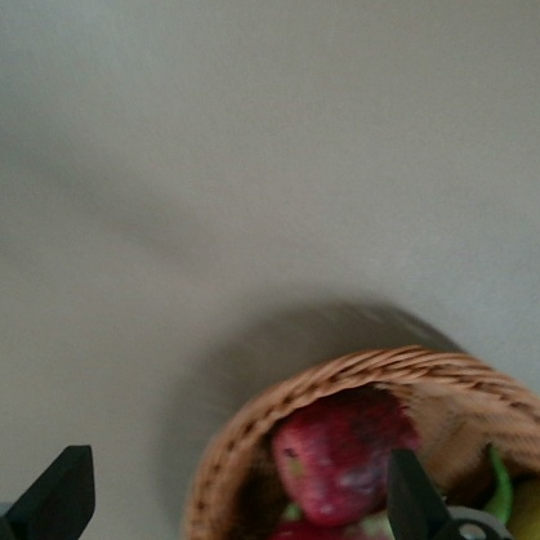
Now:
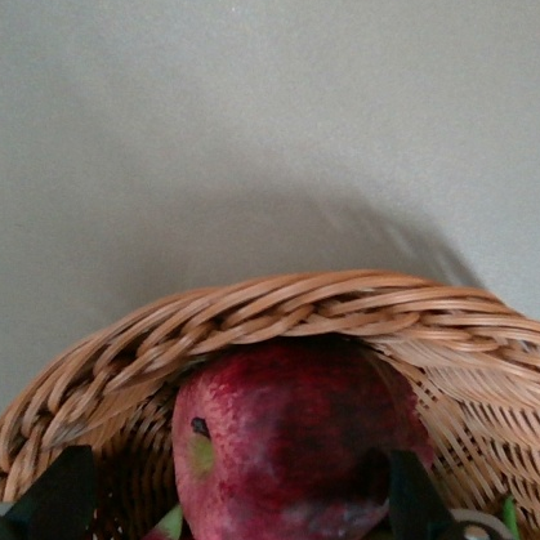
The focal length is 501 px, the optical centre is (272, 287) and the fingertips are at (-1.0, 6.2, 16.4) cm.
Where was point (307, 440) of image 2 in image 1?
[342, 445]
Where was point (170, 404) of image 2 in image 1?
[267, 446]
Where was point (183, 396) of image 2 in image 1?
[275, 440]
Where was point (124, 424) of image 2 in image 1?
[249, 465]
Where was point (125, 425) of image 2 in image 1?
[250, 466]
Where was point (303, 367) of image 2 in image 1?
[331, 410]
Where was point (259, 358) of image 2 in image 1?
[309, 411]
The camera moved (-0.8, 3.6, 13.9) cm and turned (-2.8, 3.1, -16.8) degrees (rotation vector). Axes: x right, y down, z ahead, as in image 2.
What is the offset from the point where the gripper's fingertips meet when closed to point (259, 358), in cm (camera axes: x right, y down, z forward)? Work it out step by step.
Same point in image 1: (309, 411)
Lens distortion: small
With the camera's turn undone = (309, 411) rotated by (2.8, -3.1, 16.8) degrees = (249, 387)
Parallax in y = 387 − 358 = 29 px
Pixels from centre = 387 − 287 = 100 px
Depth = (focal length × move down − pixels from centre × move ahead) ÷ parallax = (501 × 3.6 − 100 × 13.9) ÷ 29 = (1803.6 − 1390) ÷ 29 = 413.6 ÷ 29 = 14.3 cm
Right of the camera = (x − centre x) × depth ÷ focal length = (259 − 272) × 14.3 ÷ 501 = -0.4 cm
Down from the camera = (y − centre y) × depth ÷ focal length = (358 − 287) × 14.3 ÷ 501 = 2.0 cm
From the fingertips = (right, down, depth) − fingertips = (-0.4, 2.0, 14.3) − (-1.0, 6.2, 16.4) = (0.6, -4.2, -2.1) cm
If I closed now, would that point be between the fingertips? no
